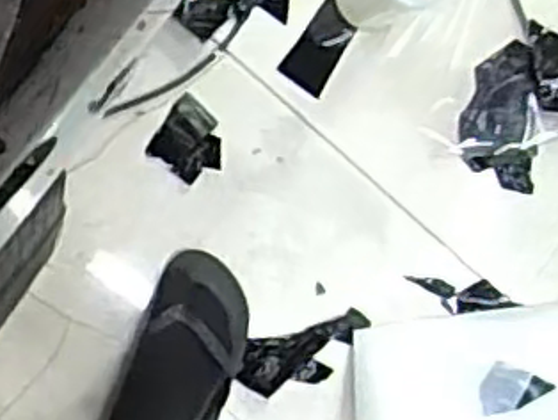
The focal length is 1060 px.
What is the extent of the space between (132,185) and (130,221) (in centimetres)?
4.1

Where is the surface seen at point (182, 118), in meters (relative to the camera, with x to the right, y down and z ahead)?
(-0.112, -0.106, 1.216)

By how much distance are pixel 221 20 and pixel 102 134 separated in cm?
19.0

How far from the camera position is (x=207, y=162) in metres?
1.226

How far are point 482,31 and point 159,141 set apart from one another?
0.412m

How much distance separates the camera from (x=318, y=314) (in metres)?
1.257

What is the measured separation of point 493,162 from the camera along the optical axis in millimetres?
1297

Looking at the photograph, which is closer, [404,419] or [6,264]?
[6,264]

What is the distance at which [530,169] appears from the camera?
51.18 inches

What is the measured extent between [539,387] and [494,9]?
1.492 ft

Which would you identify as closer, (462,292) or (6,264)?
(6,264)

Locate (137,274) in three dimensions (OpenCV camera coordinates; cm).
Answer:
(-16.3, 7.5, 121.4)

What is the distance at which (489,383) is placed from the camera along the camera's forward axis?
128.7 cm

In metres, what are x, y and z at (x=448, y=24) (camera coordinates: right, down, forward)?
(0.203, -0.223, 1.271)

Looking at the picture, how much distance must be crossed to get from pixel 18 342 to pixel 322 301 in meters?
0.358

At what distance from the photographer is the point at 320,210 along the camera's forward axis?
125.8 cm

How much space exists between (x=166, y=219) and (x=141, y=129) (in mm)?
108

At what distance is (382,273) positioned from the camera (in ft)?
4.152

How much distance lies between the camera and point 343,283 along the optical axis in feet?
4.146

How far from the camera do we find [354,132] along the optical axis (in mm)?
1268
